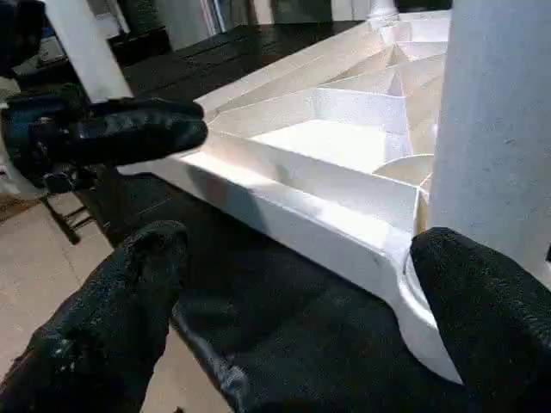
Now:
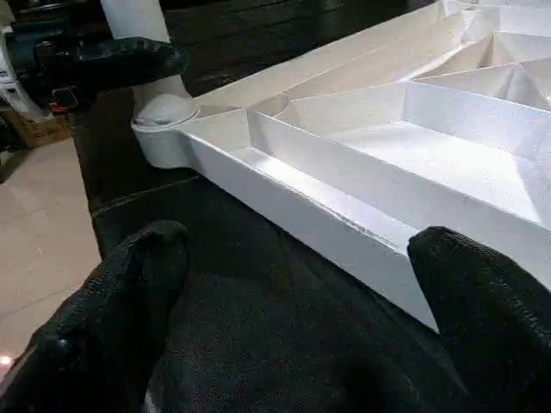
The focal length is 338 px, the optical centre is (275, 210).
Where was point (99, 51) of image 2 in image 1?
moved
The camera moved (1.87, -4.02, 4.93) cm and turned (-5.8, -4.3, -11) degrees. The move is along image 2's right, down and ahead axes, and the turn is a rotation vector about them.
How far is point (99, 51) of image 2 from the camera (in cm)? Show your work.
Match in image 1: it moved, so can't triangulate
Estimated depth: about 21.8 cm
